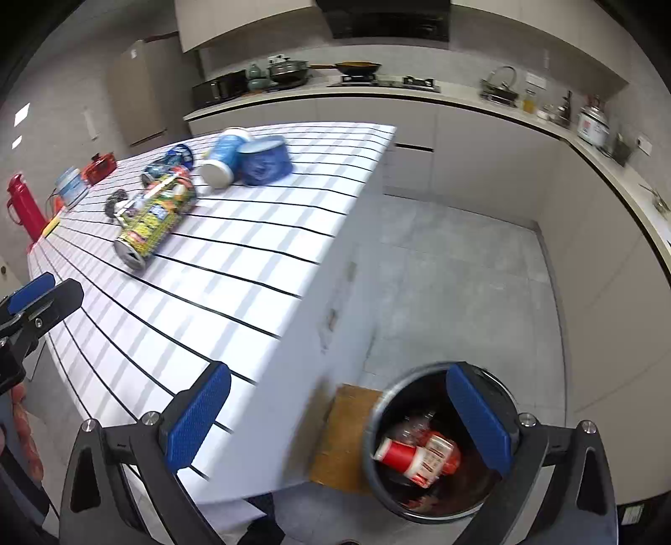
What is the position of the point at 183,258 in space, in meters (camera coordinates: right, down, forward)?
(-0.169, -0.035, 0.247)

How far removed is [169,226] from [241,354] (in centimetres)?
20.5

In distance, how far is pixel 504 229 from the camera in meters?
1.503

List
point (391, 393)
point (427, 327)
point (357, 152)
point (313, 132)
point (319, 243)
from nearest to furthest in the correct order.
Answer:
point (319, 243) → point (391, 393) → point (357, 152) → point (313, 132) → point (427, 327)

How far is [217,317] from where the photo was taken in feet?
0.643

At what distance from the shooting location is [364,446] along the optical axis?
29.0 cm

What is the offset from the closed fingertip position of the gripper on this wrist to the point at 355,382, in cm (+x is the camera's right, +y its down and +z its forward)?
(6.6, 30.8, 78.5)

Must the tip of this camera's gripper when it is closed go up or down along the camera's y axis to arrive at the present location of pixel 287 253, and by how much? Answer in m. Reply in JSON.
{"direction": "up", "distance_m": 0.071}

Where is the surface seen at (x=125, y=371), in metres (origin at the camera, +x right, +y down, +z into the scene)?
(-0.190, 0.073, 0.164)

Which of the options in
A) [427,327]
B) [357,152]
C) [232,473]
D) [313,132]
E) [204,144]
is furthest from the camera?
[427,327]

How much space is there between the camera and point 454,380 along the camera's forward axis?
98 mm

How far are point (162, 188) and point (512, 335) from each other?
137.8cm

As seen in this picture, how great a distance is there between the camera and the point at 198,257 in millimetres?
245

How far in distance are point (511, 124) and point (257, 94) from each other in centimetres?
181.3

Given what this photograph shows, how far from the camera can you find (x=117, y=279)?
0.240 meters

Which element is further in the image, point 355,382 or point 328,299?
point 355,382

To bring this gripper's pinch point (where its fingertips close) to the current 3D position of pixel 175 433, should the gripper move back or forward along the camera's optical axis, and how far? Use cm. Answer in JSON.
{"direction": "back", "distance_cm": 7.0}

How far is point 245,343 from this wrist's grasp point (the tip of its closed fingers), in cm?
8.7

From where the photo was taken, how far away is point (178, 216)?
0.275m

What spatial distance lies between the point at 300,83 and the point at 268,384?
2117 millimetres

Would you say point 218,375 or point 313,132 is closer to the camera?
point 218,375

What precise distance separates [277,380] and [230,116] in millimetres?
2145

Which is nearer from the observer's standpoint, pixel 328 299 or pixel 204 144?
pixel 328 299

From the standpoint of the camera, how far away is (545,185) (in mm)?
1176

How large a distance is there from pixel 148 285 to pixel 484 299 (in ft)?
4.442

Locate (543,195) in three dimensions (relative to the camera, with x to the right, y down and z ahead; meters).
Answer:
(1.381, -0.632, 1.240)

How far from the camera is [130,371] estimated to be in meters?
0.164
